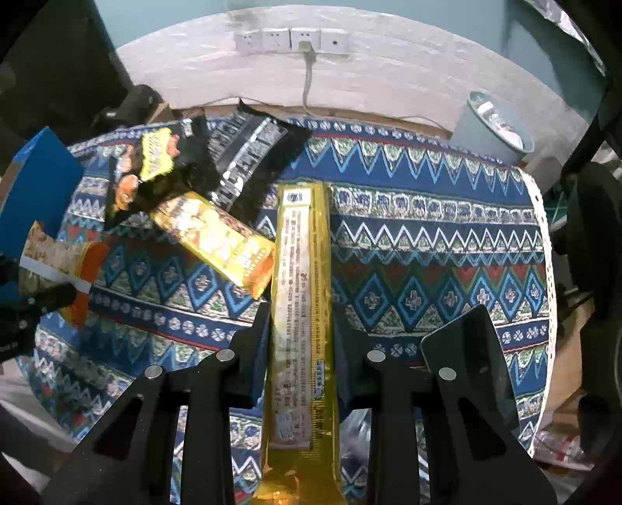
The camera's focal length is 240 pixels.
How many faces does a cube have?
Six faces
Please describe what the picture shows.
A black gripper is at work over a table covered in a patterned blue cloth, with packaged snacks and a dark phone-like object lying on it and a pale blue bin behind.
Give me the depth of the point at 454,345.
155 millimeters
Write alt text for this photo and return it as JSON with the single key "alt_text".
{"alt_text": "A black gripper holds a long gold packet above a table with a blue patterned cloth and several snack packets."}
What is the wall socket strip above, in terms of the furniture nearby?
The socket strip is on the wall above the far edge of the cloth-covered table.
quick q: the long gold packet @ 301,291 farther from cam than the point at 217,164? Reply YES or NO.
NO
Kindly provide the distance between the long gold packet @ 301,291 and the point at 435,270.
136 millimeters
Given the point at 349,422 and the point at 260,334, return the one farther from the camera.
The point at 349,422
